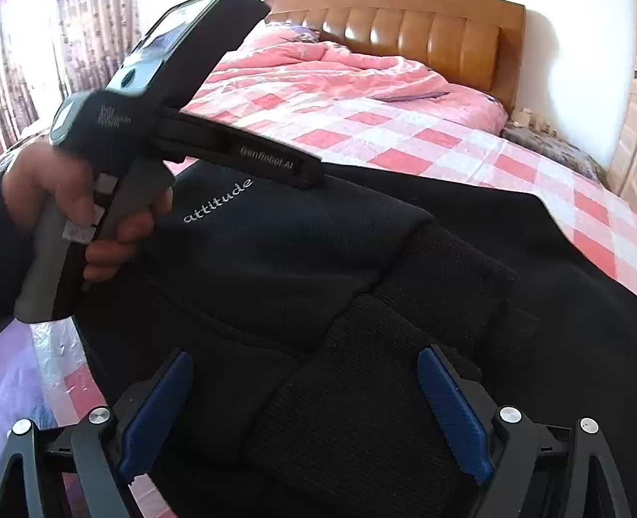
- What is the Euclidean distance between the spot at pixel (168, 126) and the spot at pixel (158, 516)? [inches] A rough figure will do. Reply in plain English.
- Around 7 in, point to point.
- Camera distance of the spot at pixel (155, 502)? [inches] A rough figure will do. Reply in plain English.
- I'd say 4 in.
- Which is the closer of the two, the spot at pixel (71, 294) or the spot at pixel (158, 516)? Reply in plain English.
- The closer one is the spot at pixel (158, 516).
